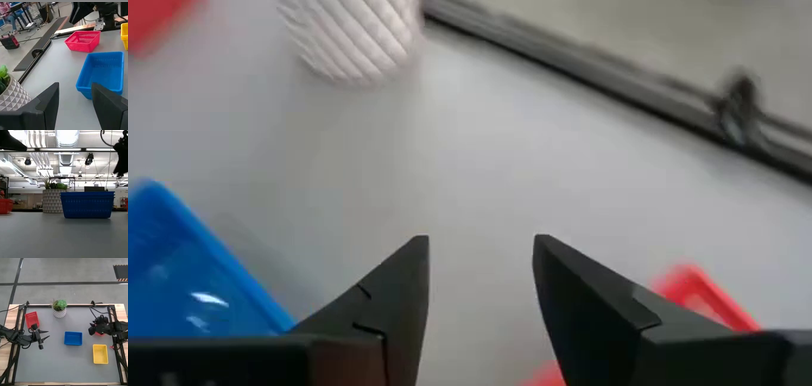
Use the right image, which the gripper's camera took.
| the blue basket at (x=159, y=275) forward separation from the gripper tips along the tool axis | 13.1 centimeters. |
| the blue basket at (x=159, y=275) lateral side relative to the gripper | Left. |
| wrist cam up-down from the gripper axis to the blue basket at (x=159, y=275) | Down: 9.1 centimeters. |
